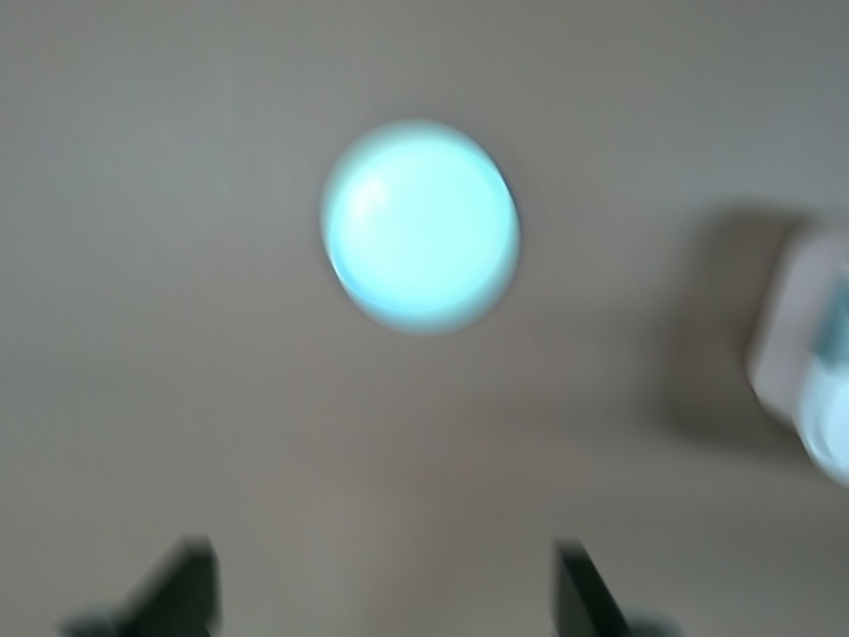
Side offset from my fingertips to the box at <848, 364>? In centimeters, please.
Right by 34 cm.

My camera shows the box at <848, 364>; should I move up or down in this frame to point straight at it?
Up.

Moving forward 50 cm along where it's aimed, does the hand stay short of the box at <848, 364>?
No.

